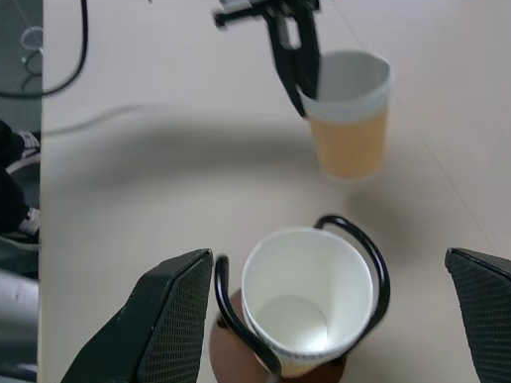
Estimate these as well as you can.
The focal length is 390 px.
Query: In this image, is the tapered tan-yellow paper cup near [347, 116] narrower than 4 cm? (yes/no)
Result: No.
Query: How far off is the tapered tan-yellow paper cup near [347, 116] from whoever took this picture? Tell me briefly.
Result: I'd say 29.0 cm.
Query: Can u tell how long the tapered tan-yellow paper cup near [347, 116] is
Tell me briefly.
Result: I make the tapered tan-yellow paper cup near [347, 116] about 10.9 cm.
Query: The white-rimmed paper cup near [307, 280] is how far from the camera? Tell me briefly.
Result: I'd estimate 27.8 cm.
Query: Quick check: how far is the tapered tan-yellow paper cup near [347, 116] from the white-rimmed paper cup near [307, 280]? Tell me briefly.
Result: Around 12.4 cm.
